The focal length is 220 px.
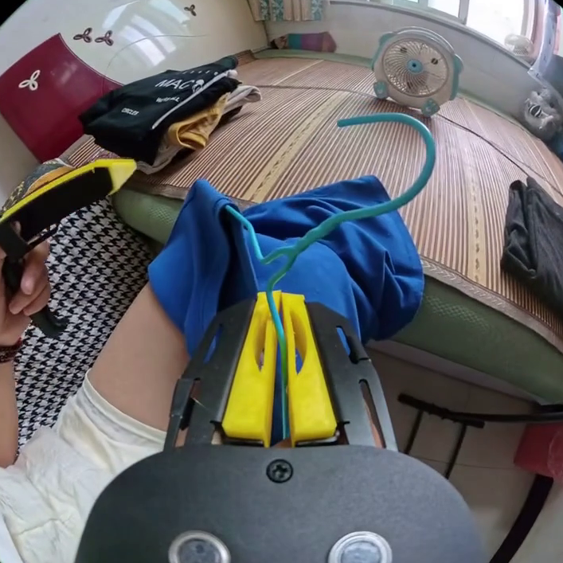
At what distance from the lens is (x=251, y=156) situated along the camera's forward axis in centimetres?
50.4

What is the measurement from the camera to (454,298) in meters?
0.318

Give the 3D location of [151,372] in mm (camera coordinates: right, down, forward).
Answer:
(-178, 120, 257)

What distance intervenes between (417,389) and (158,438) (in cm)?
88.0

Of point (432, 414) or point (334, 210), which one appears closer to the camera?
point (334, 210)

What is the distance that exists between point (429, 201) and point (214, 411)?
0.529 metres

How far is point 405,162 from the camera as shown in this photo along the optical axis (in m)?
0.464

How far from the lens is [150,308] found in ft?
0.962

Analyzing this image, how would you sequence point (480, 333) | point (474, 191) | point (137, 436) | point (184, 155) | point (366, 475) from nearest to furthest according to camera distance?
1. point (366, 475)
2. point (137, 436)
3. point (480, 333)
4. point (474, 191)
5. point (184, 155)

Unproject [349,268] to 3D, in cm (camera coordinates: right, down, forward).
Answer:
(10.4, -2.1, 32.9)

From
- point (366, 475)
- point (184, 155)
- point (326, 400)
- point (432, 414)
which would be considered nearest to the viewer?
point (366, 475)

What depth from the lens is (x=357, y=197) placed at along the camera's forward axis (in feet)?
1.341

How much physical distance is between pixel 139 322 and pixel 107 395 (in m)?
0.118

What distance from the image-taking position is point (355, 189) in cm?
41.3

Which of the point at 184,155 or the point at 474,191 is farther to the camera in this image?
the point at 184,155

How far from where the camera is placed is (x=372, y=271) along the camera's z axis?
323 mm

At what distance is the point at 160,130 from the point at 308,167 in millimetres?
362

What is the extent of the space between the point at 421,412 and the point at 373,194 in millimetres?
811

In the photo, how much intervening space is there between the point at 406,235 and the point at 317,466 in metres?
0.412

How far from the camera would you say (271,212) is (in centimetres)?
38.9

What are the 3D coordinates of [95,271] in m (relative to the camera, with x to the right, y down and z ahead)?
(-0.529, -0.041, 0.507)

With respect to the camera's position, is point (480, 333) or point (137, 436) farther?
point (480, 333)

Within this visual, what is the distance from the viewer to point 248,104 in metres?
0.692
